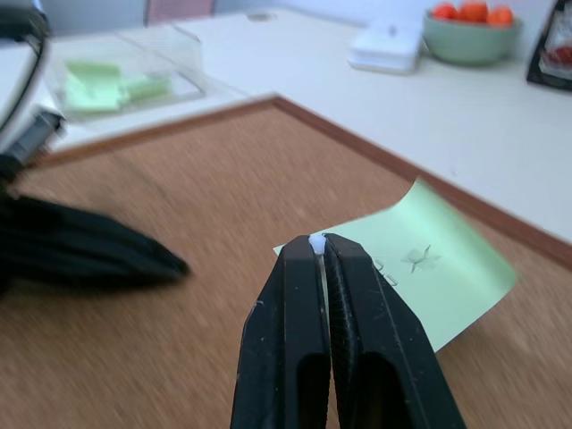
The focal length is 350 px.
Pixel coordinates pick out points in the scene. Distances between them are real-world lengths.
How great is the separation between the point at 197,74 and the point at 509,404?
0.40m

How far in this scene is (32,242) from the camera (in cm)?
14.5

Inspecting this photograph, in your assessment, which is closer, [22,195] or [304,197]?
[22,195]

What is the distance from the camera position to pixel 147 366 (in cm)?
12.7

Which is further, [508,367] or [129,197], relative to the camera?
[129,197]

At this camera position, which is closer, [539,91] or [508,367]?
[508,367]

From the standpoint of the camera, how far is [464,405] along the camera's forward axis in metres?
0.12

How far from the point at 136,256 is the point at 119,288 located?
1.5 cm

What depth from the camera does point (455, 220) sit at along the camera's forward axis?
14.8cm

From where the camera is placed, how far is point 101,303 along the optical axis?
14.6 cm

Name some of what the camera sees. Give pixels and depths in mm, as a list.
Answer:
- pale green paper note [420,267]: 138 mm

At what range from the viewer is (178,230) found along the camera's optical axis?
185 mm

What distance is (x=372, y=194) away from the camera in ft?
0.70

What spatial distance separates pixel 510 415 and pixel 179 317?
125 millimetres

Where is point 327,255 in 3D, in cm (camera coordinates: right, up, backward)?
(1.2, -1.0, -8.6)

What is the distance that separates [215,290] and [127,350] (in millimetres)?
42

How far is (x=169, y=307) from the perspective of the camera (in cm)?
14.7

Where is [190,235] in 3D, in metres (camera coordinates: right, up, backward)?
(-0.047, -0.010, -0.182)
